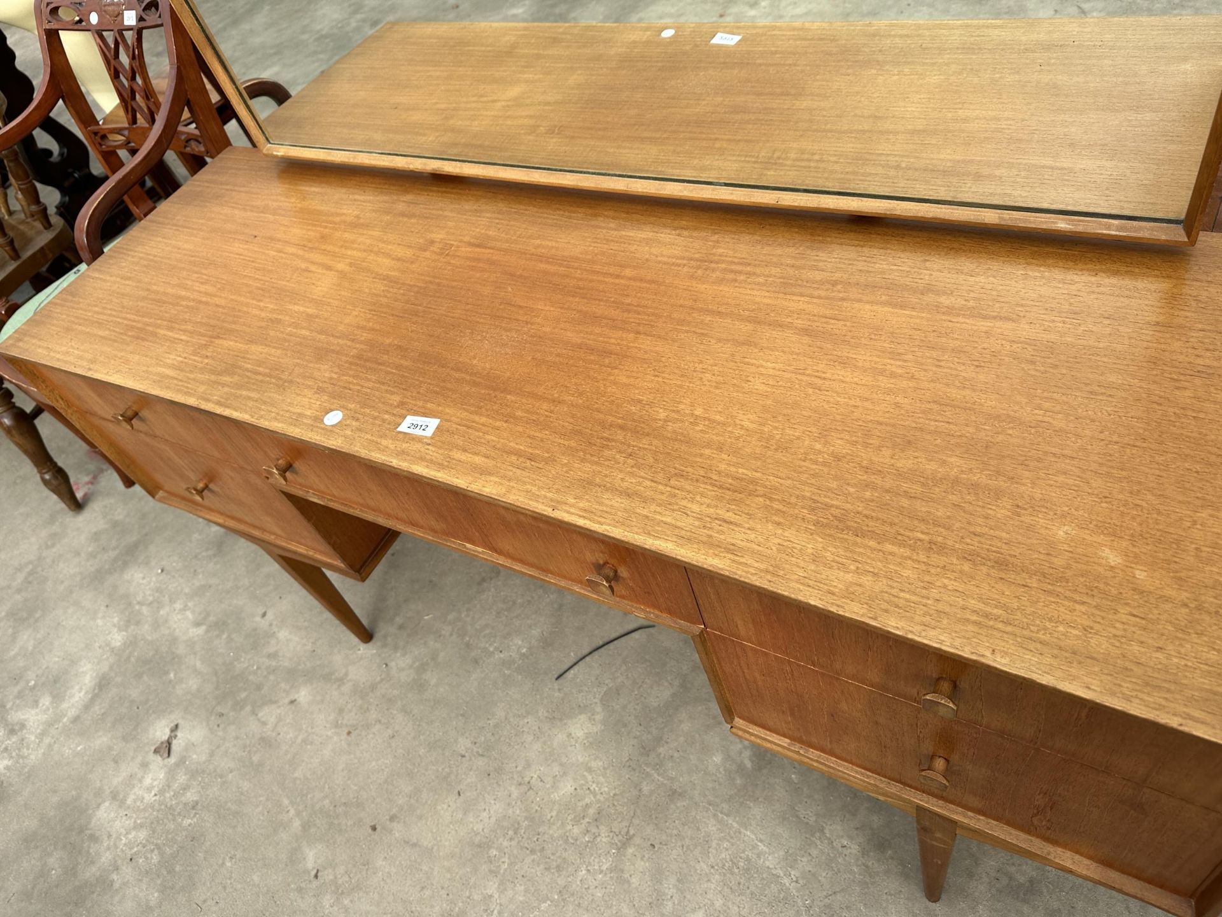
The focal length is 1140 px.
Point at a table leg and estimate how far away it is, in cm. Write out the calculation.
Position in the image: (321, 592)
Edge pixels: (259, 544), (372, 639)
Span in the image = √((372 − 259)² + (639 − 544)²) = 148 px
Actual span ≈ 24.0 cm
Distance = focal length × actual span / span in the image = 1140 × 24.0 / 148 = 184.9 cm
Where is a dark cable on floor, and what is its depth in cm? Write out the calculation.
Position in the image: (600, 647)
Edge pixels: (556, 676), (653, 624)
Span in the image = √((653 − 556)² + (676 − 624)²) = 110 px
Actual span ≈ 18.2 cm
Distance = focal length × actual span / span in the image = 1140 × 18.2 / 110 = 188.6 cm
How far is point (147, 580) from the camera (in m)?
2.174
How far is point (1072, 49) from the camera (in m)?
1.303
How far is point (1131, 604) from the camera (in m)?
1.013
